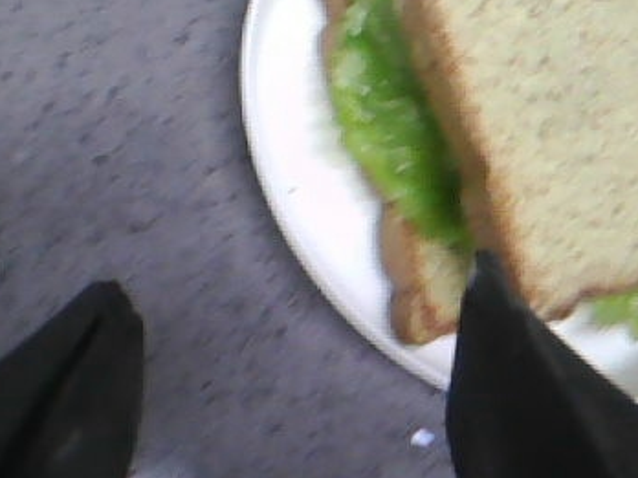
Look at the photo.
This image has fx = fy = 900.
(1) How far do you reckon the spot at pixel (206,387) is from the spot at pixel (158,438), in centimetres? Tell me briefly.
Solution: Approximately 1.8 cm.
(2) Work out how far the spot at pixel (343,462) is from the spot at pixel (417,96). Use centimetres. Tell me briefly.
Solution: I'd say 10.3 cm.
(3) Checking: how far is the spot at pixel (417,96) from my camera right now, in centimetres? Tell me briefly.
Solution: I'd estimate 25.3 cm.
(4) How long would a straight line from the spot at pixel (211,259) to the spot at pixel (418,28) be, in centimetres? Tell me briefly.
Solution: 8.5 cm
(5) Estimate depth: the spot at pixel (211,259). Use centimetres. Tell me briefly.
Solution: Somewhere near 25.1 cm.
